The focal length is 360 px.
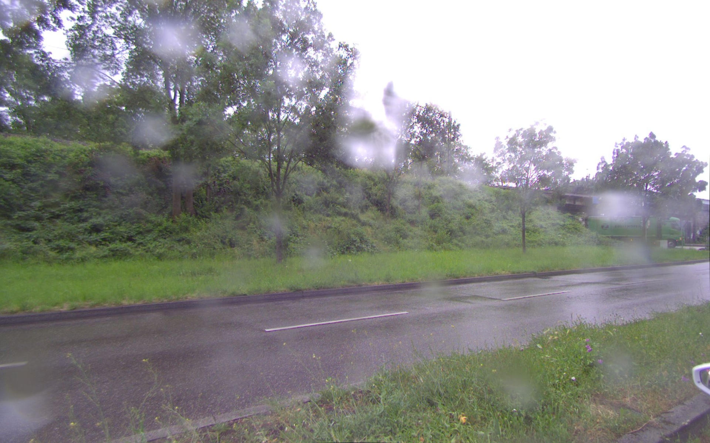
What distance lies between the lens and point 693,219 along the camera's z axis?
223ft

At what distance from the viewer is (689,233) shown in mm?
67479

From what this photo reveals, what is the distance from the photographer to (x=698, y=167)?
26322 mm

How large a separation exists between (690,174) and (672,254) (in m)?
7.99

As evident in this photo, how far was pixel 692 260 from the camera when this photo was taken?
23.4 m

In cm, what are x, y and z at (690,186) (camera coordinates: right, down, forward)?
(2341, -256, 2564)

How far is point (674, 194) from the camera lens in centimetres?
2578

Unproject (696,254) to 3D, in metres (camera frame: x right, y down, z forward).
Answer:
(22.52, 1.97, 24.22)

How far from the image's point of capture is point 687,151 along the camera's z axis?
2600cm

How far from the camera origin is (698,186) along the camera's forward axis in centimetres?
2540

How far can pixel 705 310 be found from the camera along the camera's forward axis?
552 cm

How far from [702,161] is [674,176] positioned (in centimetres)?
383

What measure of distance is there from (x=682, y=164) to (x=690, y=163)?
2.19 feet

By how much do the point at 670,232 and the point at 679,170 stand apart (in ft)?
77.7

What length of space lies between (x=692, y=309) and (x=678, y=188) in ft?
88.8

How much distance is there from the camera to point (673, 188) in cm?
2928

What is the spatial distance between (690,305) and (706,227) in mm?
85412

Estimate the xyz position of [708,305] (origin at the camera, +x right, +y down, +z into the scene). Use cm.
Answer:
(563, 126, 584)
